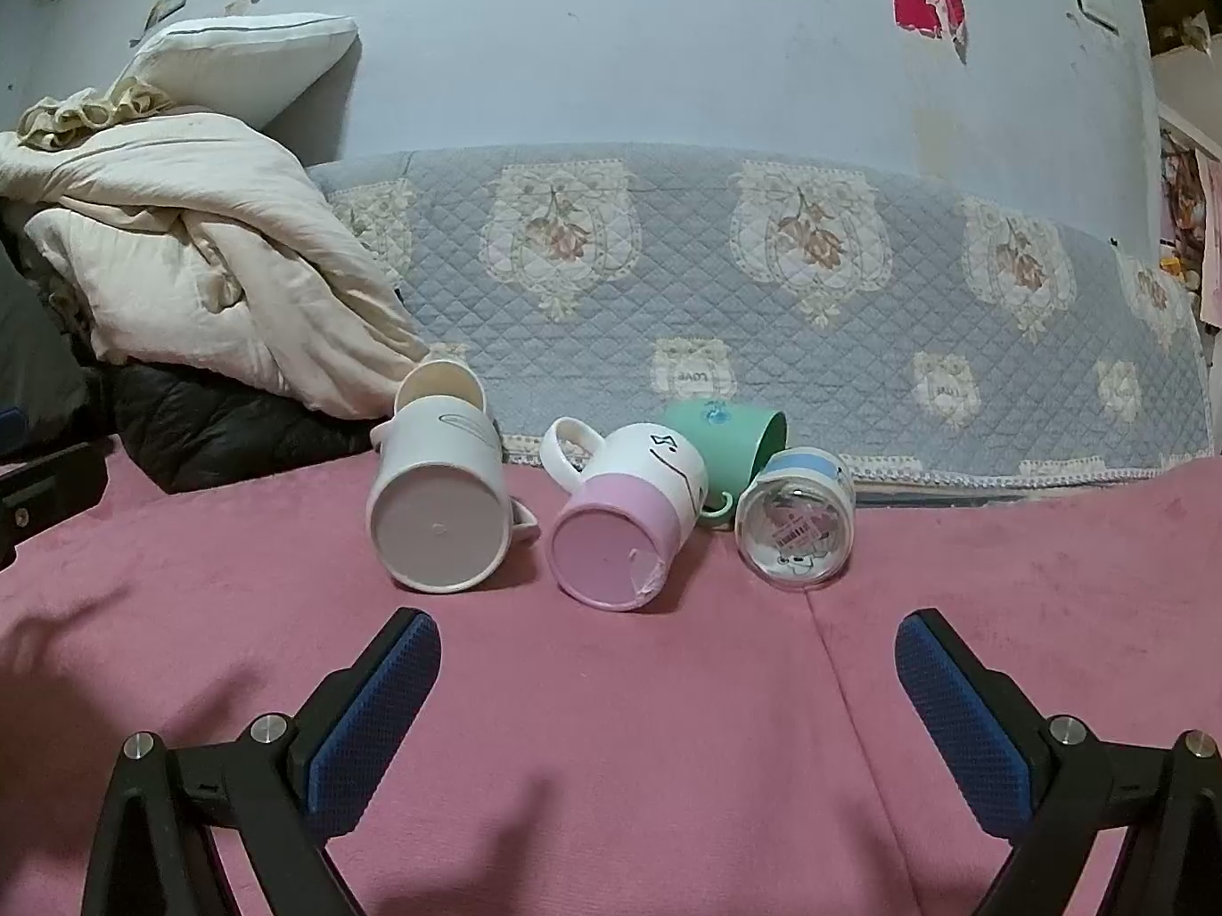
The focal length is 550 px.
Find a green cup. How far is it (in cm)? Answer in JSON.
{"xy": [736, 437], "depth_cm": 40.8}
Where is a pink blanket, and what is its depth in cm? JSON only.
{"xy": [701, 799], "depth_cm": 16.9}
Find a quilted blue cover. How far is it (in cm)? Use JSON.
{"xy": [934, 336], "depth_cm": 58.0}
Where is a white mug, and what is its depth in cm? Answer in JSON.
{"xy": [444, 521], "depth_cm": 25.1}
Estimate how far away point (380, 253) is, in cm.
60.2
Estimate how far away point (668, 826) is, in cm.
15.5
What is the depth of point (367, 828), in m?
0.13
